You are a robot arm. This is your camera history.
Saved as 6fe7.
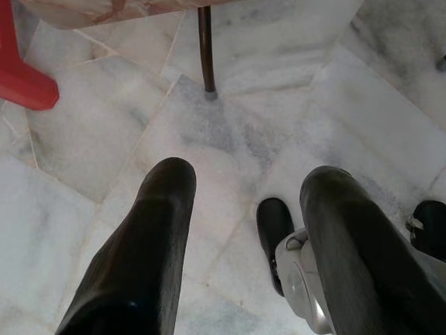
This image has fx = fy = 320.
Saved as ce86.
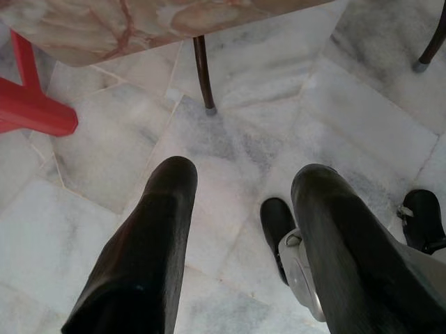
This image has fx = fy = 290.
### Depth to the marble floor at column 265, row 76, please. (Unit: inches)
About 26 inches.

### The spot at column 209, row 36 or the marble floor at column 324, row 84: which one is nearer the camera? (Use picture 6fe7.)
The spot at column 209, row 36.

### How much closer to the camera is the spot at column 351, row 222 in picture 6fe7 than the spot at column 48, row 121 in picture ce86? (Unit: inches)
22 inches.

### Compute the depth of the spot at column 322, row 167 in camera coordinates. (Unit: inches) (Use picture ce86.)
About 4 inches.

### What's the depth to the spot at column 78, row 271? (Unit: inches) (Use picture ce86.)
About 27 inches.

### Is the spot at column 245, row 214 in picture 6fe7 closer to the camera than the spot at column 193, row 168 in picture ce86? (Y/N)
N.

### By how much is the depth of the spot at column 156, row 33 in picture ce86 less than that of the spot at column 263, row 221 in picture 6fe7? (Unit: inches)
8 inches.

